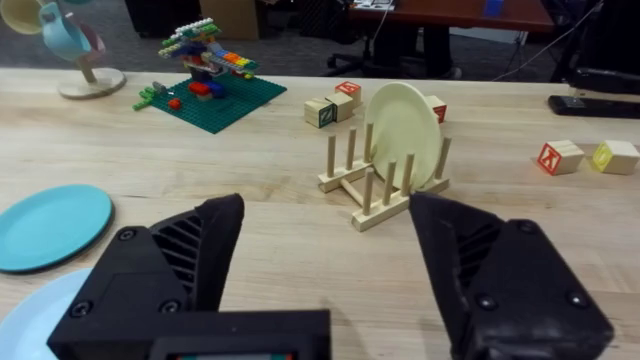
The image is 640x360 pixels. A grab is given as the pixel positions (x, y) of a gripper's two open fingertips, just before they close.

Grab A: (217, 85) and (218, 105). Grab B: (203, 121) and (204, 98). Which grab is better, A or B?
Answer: A

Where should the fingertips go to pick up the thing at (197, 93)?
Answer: [[194, 103], [231, 92]]

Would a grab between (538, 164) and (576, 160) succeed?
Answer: Yes

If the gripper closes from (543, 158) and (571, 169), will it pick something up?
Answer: No

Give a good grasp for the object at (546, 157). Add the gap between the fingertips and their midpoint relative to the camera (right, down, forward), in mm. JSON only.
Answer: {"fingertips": [[530, 155], [585, 173]], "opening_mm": 61, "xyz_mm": [283, -13, 445]}

